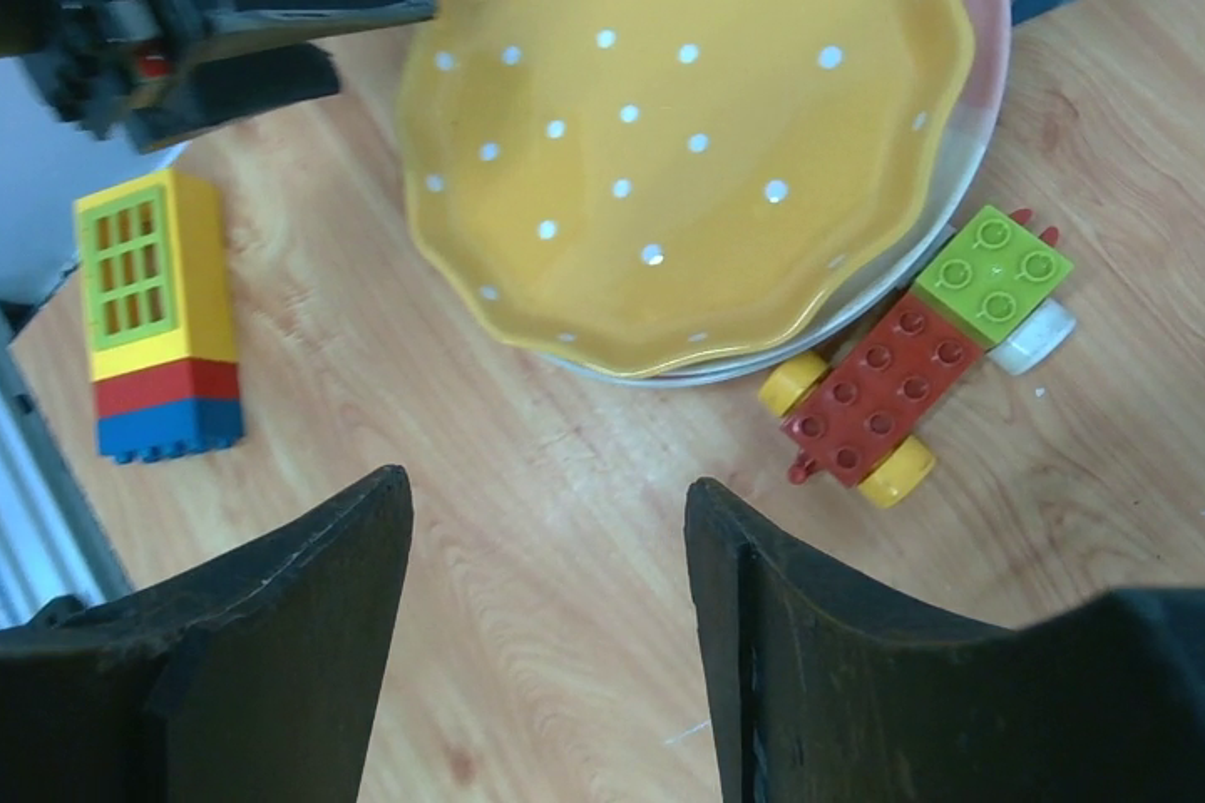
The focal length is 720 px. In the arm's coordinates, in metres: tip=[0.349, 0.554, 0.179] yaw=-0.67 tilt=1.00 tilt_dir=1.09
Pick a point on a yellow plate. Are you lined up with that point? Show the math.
Yellow plate: pixel (675, 166)
Spot straight below the gripper: (671, 476)
Offset right in the image ≈ 0.014 m
Offset up in the image ≈ 0.107 m
Image right, in the arm's axes = (cos(yaw), sin(yaw)) = (cos(-0.67), sin(-0.67)) = (0.784, -0.621)
Image up, in the arm's axes = (-sin(yaw), cos(yaw)) = (0.621, 0.784)
Move = offset right · image right + offset up · image up = 0.014 · (0.784, -0.621) + 0.107 · (0.621, 0.784) = (0.077, 0.075) m
Goal = tip + move = (0.349, 0.554) + (0.077, 0.075) = (0.426, 0.629) m
Length of the move = √(0.077² + 0.075²) = 0.107 m
Lined up (within 0.02 m)? 0.107 ≥ 0.02, so no
